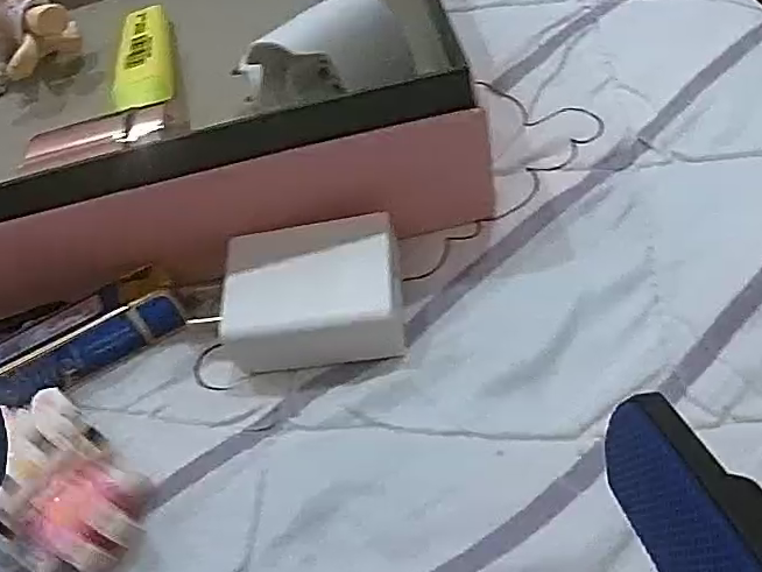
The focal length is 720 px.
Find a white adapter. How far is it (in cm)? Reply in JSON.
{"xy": [311, 294], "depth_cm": 20.0}
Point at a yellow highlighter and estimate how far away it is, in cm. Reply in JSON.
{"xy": [142, 68], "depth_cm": 30.1}
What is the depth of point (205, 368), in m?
0.22
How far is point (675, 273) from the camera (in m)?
0.19
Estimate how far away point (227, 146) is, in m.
0.20
